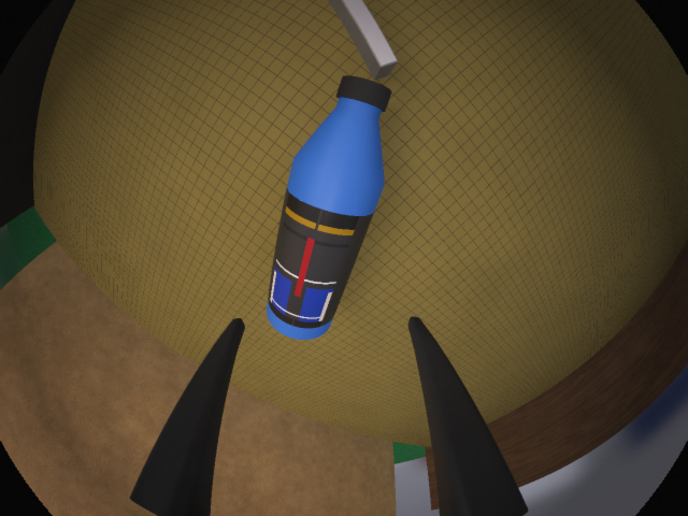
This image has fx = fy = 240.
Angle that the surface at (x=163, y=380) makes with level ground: 90 deg
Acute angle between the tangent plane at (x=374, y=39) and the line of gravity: 89 deg
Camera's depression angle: 59 deg
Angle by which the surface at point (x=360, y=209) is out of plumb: 52 deg
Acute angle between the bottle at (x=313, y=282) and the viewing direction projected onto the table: 13 deg
